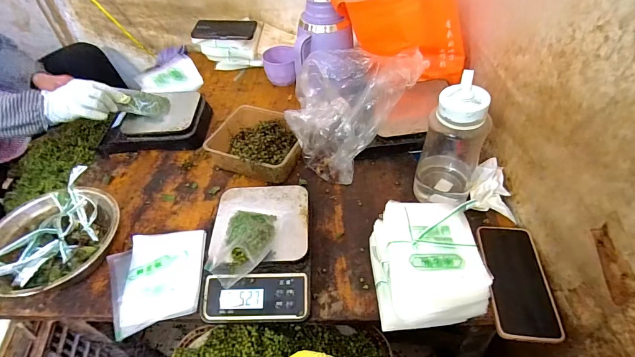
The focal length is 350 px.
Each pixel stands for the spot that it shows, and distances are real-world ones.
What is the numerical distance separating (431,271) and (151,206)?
0.495 m

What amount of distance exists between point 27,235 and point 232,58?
59.8 centimetres

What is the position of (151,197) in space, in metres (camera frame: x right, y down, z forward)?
(-0.310, 0.036, 0.656)

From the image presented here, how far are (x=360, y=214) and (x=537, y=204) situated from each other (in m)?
0.268

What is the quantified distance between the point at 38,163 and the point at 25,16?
478 millimetres

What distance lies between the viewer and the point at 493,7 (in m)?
0.631

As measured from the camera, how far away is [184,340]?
563 millimetres

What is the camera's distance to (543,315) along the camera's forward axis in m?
0.530

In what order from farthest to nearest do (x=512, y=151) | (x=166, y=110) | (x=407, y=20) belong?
(x=166, y=110)
(x=407, y=20)
(x=512, y=151)

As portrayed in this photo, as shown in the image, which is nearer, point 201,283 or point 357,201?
point 201,283

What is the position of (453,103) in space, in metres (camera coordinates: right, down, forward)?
(0.185, -0.101, 0.474)

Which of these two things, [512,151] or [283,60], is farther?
[283,60]

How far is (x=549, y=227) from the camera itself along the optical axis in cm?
49.6

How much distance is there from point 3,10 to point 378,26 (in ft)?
3.459

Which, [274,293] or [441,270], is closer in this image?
[441,270]

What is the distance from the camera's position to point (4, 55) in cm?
82.5

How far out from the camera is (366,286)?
0.510 metres

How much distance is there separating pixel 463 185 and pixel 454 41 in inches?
11.50

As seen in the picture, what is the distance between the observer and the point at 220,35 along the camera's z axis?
2.983 ft

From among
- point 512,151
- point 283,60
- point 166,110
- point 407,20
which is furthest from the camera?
point 283,60

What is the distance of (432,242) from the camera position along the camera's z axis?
18.43 inches

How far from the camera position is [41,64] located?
0.899 m

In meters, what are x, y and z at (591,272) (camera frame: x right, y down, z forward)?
(0.323, 0.110, 0.411)
